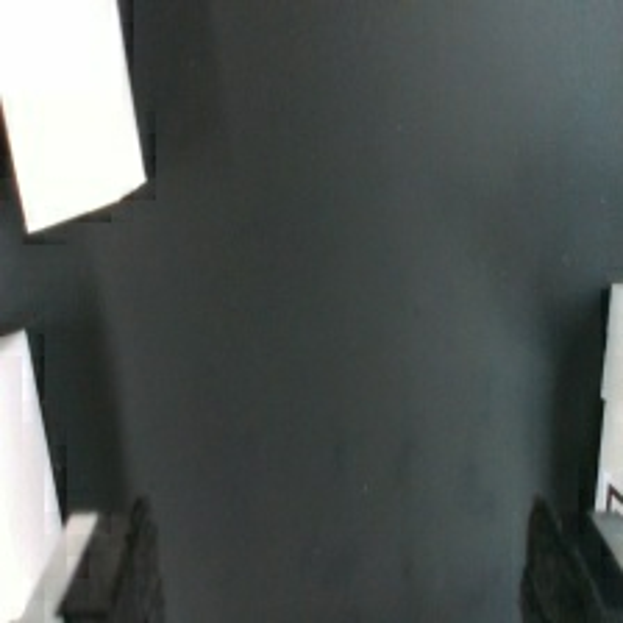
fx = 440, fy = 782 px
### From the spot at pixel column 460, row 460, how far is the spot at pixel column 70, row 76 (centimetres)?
That's roughly 17.6 cm.

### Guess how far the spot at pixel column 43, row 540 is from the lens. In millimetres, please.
I'd say 180 mm.

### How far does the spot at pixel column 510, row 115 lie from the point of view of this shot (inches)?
About 7.1 in.

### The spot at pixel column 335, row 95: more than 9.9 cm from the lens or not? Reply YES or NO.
YES

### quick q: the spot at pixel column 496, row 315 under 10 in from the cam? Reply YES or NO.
YES

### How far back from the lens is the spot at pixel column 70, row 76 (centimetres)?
Estimated at 13.9 cm.

